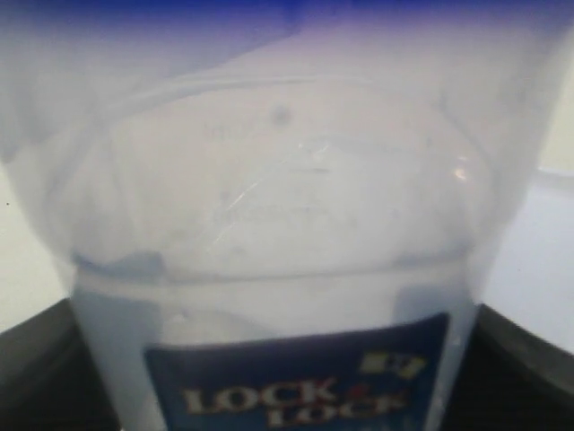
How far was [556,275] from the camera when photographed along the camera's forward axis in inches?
8.68

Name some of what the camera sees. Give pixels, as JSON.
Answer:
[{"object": "clear container", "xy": [277, 242]}]

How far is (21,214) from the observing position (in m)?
0.298

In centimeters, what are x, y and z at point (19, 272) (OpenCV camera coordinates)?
(-14.7, 4.2, 24.6)

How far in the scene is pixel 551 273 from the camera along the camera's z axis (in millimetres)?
222

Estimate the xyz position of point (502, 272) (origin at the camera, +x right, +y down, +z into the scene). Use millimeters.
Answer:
(111, 39, 227)

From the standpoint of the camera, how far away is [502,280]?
22.2 centimetres

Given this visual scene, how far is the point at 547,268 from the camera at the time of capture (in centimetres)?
22.5

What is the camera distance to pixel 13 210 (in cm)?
30.2

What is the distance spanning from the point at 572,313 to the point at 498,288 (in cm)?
3.1

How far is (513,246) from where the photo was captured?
0.242 meters

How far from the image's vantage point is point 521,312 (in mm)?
204
